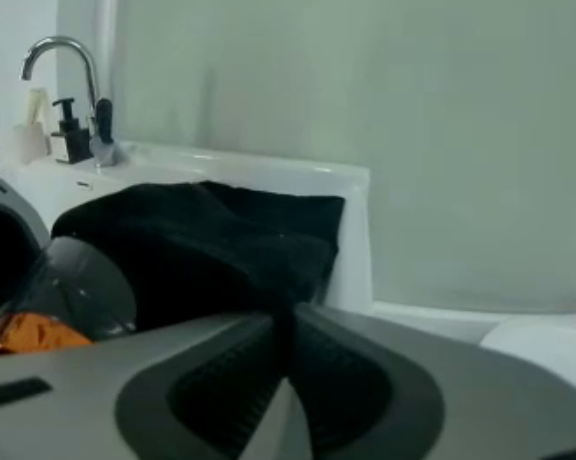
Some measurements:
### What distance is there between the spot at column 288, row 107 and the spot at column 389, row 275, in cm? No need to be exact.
The distance is about 46 centimetres.

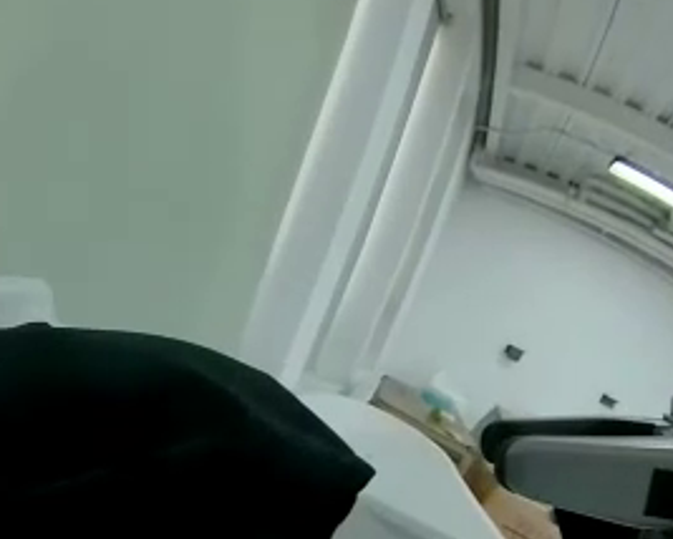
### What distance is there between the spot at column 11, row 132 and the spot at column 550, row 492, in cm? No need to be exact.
The distance is about 59 centimetres.

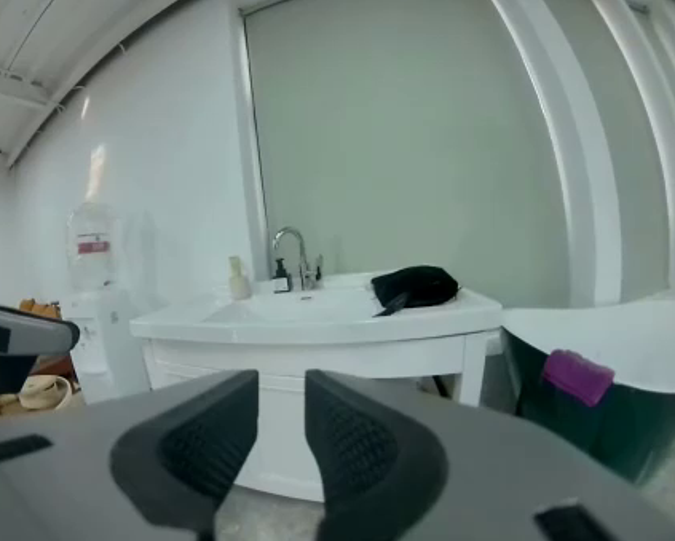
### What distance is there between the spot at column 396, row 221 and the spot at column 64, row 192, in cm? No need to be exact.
The distance is about 271 centimetres.

